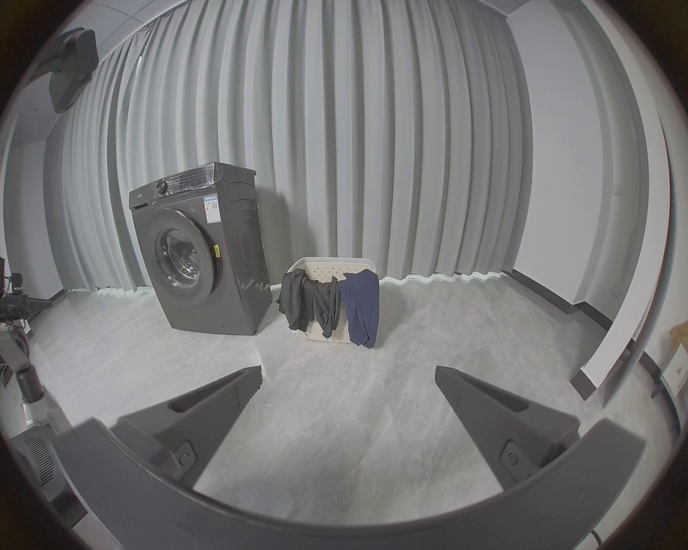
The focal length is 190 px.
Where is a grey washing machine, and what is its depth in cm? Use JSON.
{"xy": [197, 226], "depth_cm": 61.1}
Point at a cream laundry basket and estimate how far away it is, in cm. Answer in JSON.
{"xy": [321, 270], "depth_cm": 98.4}
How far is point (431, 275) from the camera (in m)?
1.523
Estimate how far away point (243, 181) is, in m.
0.796
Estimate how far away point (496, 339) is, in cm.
80.2
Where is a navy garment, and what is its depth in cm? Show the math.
Position in the image: (359, 291)
Edge pixels: (345, 308), (378, 308)
Apparent size = 378 − 345 = 33 px
Real size ≈ 12.7 cm
Distance = focal length × real size / apparent size = 190 × 12.7 / 33 = 73.1 cm
